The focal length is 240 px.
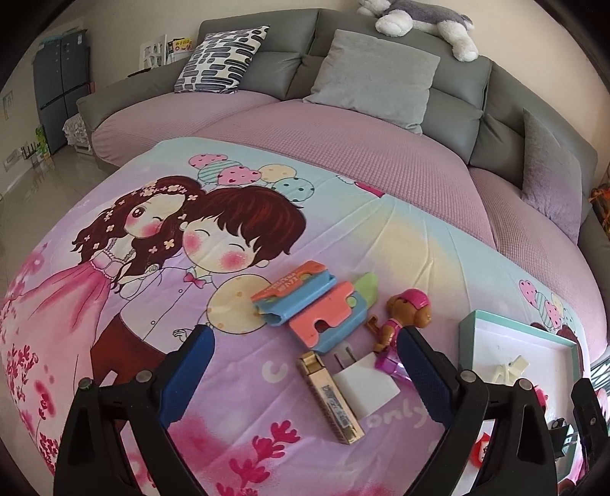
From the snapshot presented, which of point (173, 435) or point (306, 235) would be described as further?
point (306, 235)

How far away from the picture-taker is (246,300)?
0.213m

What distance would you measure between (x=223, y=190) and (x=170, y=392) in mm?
279

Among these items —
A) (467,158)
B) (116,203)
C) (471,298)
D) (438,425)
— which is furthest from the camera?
(467,158)

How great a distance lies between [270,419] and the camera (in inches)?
5.85

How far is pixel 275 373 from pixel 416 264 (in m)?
0.200

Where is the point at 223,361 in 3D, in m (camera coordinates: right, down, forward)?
(-0.066, 0.081, 0.174)

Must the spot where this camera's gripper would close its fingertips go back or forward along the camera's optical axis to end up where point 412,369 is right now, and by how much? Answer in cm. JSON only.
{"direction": "back", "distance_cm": 3.9}

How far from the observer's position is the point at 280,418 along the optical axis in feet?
0.494

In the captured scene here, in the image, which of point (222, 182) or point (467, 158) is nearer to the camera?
point (222, 182)

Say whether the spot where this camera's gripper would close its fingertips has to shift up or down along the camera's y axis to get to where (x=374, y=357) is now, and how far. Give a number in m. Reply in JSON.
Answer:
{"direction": "down", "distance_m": 0.041}

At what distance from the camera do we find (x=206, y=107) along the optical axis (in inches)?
24.43

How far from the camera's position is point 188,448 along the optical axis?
12.0 centimetres

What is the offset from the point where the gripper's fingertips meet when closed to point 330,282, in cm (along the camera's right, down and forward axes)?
(2.3, -1.8, 7.1)

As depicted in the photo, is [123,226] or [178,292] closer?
[178,292]

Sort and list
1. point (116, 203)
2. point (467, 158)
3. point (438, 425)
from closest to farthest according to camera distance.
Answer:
point (438, 425) < point (116, 203) < point (467, 158)

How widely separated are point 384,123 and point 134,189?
26.72 inches

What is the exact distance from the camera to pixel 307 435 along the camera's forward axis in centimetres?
14.4

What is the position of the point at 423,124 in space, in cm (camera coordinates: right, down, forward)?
(42.0, -48.8, 64.1)

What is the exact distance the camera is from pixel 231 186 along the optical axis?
11.89 inches

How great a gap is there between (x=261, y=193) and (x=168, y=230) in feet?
0.429

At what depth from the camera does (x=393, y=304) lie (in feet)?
0.677

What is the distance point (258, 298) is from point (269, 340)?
1.48 inches

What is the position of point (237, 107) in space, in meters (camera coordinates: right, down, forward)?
(-0.224, -0.524, 0.645)

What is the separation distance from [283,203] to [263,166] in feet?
0.342

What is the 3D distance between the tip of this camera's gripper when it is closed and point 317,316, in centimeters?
6.2

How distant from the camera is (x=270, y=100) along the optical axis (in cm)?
79.9
